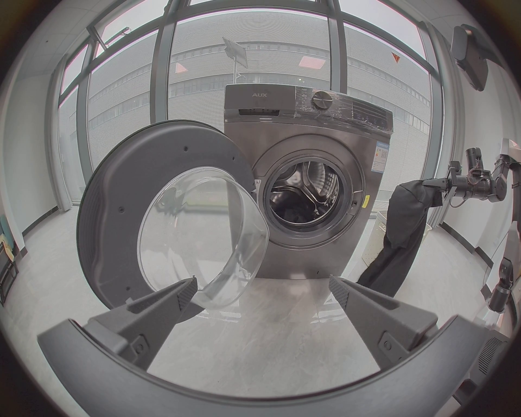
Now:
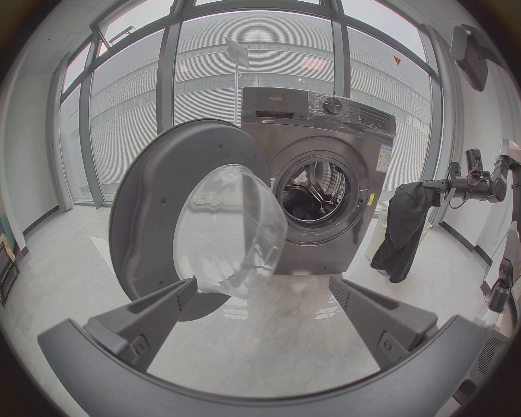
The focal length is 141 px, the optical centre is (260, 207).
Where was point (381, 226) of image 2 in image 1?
[378, 228]
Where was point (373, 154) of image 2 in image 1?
[368, 152]
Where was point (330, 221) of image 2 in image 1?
[323, 224]
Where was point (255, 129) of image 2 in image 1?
[239, 128]
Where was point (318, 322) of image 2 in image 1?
[309, 329]
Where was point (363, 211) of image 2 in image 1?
[357, 213]
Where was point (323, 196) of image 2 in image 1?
[317, 197]
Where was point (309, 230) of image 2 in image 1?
[301, 234]
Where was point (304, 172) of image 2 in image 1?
[297, 172]
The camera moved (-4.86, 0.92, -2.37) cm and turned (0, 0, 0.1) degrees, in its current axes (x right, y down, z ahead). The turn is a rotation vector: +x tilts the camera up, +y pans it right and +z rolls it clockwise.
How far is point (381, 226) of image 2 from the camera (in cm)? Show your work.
Match in image 1: (378, 228)
Lens distortion: too large to triangulate
Depth by eye ≈ 68.7 cm
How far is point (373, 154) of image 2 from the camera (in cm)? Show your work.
Match in image 1: (368, 152)
Lens distortion: too large to triangulate
Depth by eye ≈ 41.6 cm
